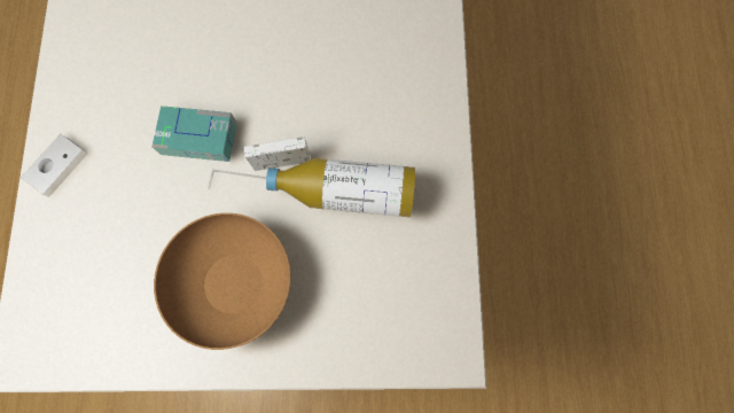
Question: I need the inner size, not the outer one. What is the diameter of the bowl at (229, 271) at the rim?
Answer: 0.161 meters

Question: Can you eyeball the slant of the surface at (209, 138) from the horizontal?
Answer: 0 degrees

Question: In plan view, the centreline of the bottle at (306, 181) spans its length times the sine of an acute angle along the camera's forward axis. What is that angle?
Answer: 6 degrees

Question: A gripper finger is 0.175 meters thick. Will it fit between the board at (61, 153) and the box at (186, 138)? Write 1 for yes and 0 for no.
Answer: 0

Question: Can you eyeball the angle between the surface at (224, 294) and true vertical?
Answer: 90 degrees

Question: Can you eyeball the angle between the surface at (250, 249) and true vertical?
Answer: 58 degrees

